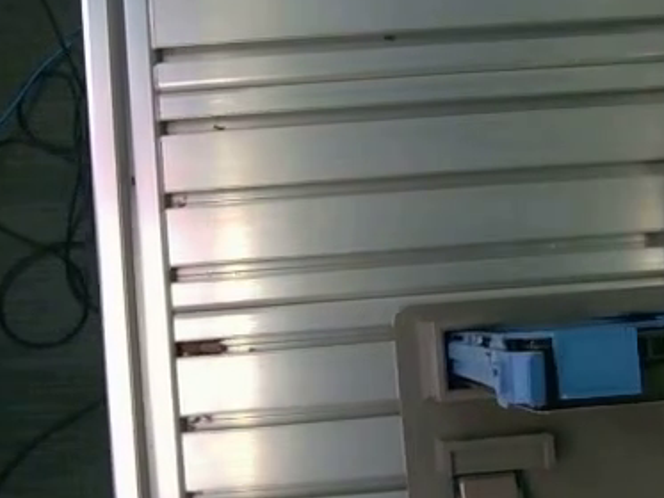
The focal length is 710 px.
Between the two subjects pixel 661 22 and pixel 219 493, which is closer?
pixel 219 493

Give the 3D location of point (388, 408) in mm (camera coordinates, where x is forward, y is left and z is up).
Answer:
(372, -30, -85)

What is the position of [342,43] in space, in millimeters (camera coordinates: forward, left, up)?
(396, -6, 113)

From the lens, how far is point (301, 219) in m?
0.384

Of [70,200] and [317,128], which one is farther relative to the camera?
[70,200]

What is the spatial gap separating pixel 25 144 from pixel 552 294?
1.091m

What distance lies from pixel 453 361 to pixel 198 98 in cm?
19.6

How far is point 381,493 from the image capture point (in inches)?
14.49

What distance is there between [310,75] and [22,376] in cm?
99.6

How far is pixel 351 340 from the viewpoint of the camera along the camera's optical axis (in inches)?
14.84

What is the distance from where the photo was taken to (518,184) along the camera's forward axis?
387 millimetres

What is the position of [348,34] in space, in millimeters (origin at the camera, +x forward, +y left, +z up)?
(396, -9, 118)

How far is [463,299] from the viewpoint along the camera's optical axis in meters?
0.379

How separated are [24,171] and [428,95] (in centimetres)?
102.0

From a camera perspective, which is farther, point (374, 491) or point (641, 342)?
point (374, 491)

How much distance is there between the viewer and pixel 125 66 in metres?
0.394

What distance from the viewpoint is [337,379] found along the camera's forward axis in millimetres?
374

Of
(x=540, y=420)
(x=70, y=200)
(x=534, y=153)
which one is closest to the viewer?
(x=540, y=420)

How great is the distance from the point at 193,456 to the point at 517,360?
0.213m

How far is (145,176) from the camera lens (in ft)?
1.258

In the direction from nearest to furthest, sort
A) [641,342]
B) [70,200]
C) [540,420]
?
1. [641,342]
2. [540,420]
3. [70,200]

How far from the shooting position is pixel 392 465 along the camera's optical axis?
14.55 inches

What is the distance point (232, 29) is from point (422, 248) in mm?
159
